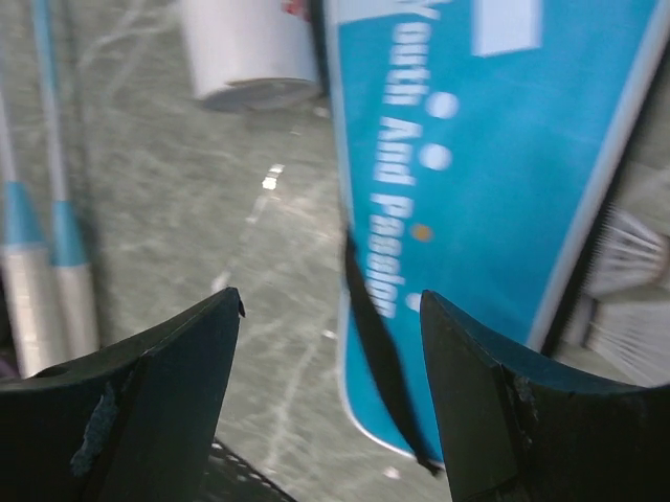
(1) Is the shuttlecock at pixel (628, 261) farther from the camera than pixel (255, 236)? (Y/N)
Solution: N.
(2) depth of pixel (610, 375)
(Unit: inches) No need to be exact. Digits only.
Solution: 8
(3) is pixel (508, 131) nearer to camera compared to pixel (182, 479)
(Y/N)
Solution: N.
(4) If you stretched a string from the shuttlecock at pixel (628, 261) straight to pixel (255, 236), how long would it be in inches? No need to be exact. Digits only.
Solution: 9
(5) Would you say pixel (417, 118) lies more than 10 inches from where the camera is? (Y/N)
Solution: N.
(6) Need the farther of pixel (518, 363) and pixel (270, 68) from the camera.
Solution: pixel (270, 68)
